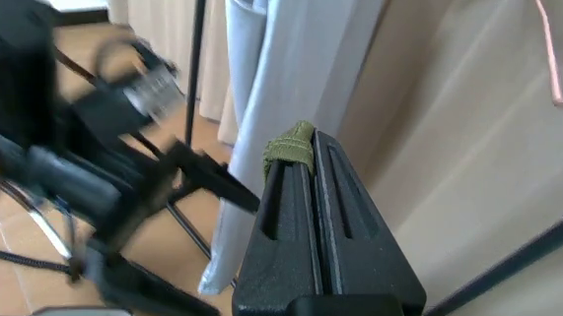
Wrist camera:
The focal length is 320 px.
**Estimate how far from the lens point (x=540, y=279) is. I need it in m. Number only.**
0.633

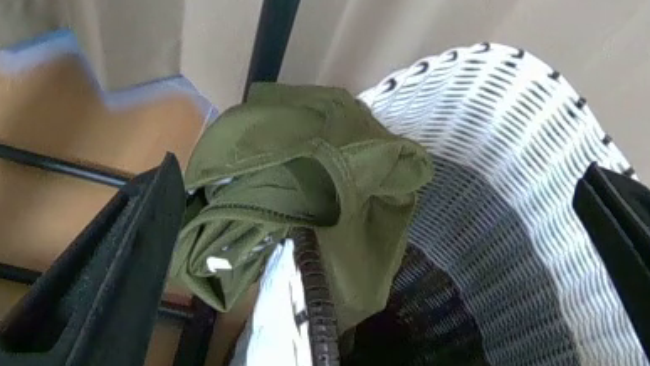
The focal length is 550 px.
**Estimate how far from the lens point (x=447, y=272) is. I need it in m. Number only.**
0.694

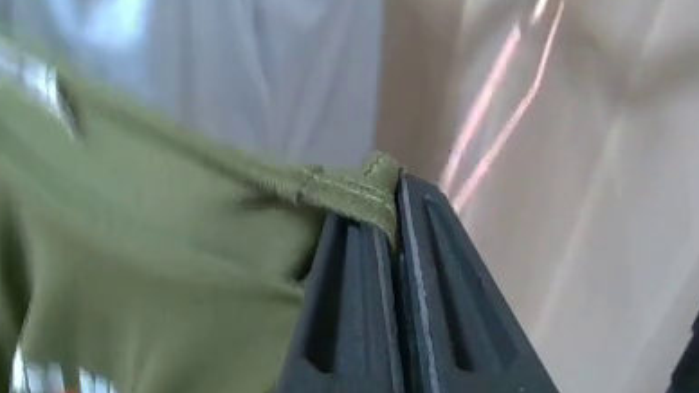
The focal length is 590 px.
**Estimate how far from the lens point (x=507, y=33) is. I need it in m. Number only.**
0.634

